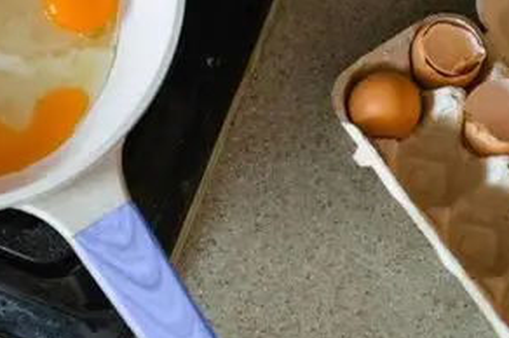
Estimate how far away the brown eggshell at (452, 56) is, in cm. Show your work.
Edges: (409, 51), (487, 51)
Actual size ≈ 4.1 cm
Apparent size = 487 − 409 = 78 px
Focal length ≈ 1230 px
Distance = focal length × actual size / apparent size = 1230 × 4.1 / 78 = 64.7 cm
